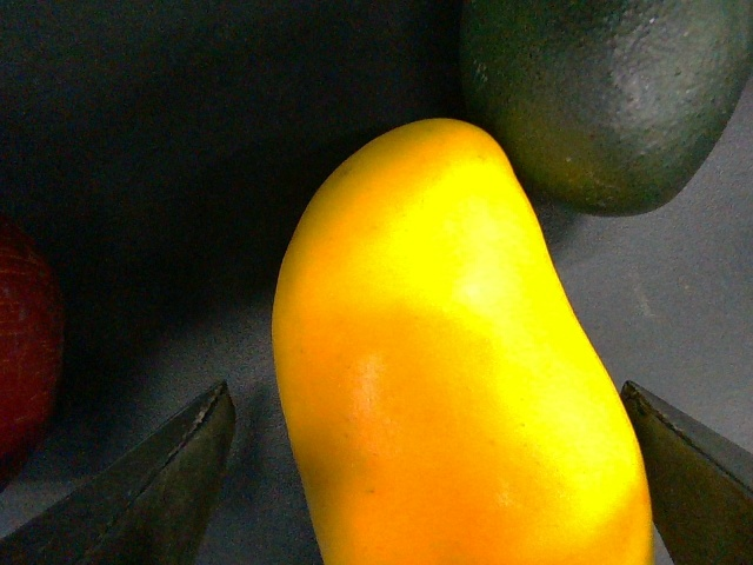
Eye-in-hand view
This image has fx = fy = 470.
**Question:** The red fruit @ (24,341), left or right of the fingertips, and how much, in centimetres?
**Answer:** 7.3 left

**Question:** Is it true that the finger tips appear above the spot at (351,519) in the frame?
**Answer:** yes

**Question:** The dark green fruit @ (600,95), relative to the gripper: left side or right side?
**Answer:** right

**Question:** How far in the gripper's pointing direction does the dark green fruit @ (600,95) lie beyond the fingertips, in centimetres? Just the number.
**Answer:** 1.2

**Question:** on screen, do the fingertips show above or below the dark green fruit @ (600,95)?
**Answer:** below

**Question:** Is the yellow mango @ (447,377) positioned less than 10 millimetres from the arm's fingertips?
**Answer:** no

